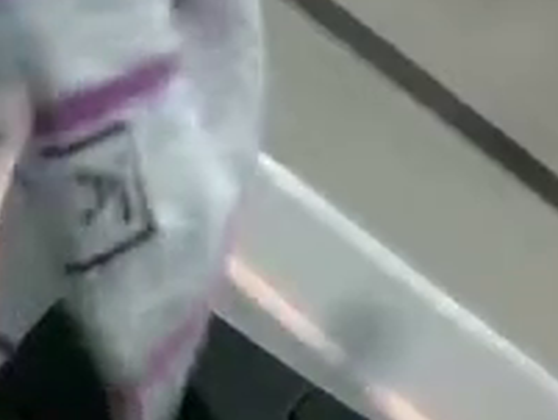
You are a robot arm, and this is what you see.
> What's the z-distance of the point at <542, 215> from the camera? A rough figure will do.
Approx. 1.9 metres.
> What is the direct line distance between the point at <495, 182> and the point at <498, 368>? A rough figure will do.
Approx. 1.4 metres.
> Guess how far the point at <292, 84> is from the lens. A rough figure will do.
Approx. 1.8 metres.
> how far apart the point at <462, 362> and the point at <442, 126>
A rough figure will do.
Approx. 1.5 metres.
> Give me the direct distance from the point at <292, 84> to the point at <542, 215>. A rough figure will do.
Approx. 0.5 metres.
